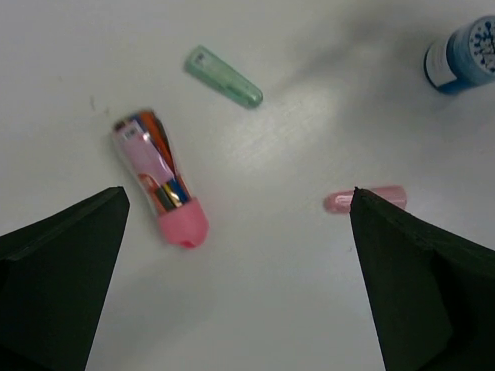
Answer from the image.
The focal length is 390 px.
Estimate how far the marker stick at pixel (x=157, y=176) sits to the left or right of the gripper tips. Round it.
Left 0.08m

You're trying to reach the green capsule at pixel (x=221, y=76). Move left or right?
Left

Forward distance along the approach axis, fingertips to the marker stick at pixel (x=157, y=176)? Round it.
Approximately 0.12m

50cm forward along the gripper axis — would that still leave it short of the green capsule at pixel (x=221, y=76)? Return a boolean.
False

